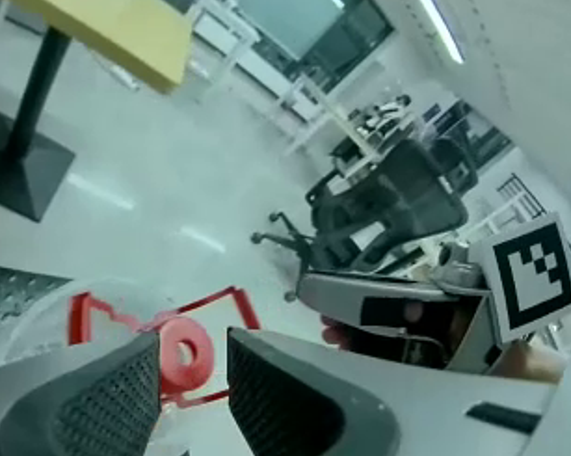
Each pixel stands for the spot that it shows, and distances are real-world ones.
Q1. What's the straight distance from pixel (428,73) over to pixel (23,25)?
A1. 6.98 m

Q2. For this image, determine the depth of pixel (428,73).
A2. 5.65 m

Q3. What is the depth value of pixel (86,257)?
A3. 0.82 m

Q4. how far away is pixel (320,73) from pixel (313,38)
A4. 0.73 m

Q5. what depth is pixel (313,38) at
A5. 4.76 m

